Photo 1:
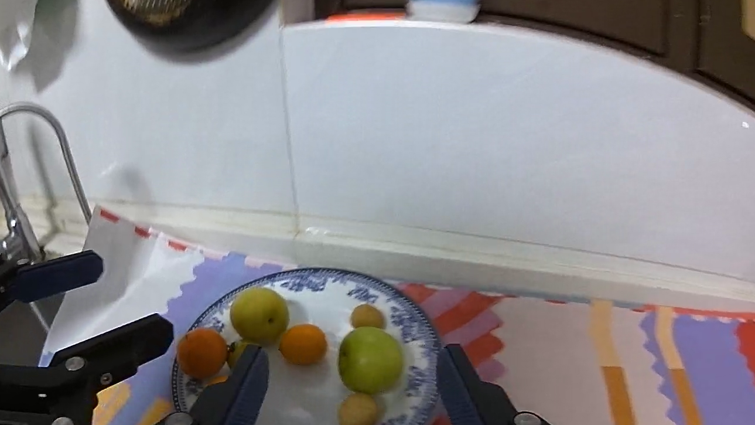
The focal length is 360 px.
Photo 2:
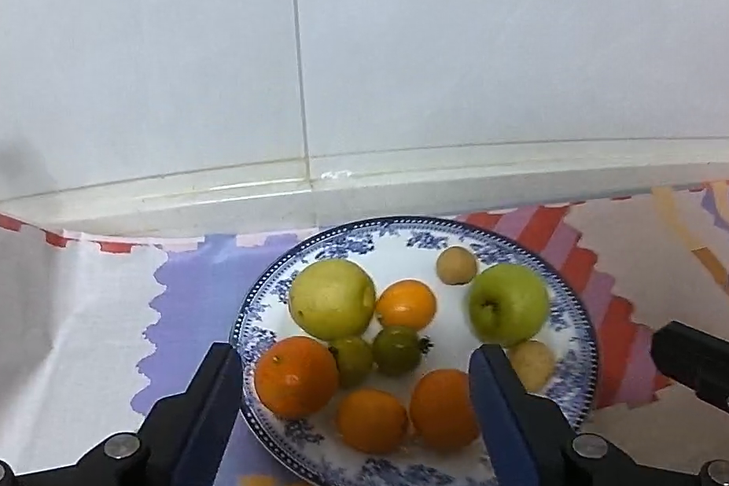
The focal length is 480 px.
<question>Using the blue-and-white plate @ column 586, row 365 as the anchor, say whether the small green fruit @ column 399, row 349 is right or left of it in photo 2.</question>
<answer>left</answer>
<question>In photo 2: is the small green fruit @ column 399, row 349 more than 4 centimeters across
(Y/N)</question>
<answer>N</answer>
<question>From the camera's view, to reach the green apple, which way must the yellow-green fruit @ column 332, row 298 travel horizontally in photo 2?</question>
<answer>right</answer>
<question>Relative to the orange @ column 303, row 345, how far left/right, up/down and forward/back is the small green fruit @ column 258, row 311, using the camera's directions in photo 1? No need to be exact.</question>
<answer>4 centimeters to the left, then 2 centimeters up, then 1 centimeter forward</answer>
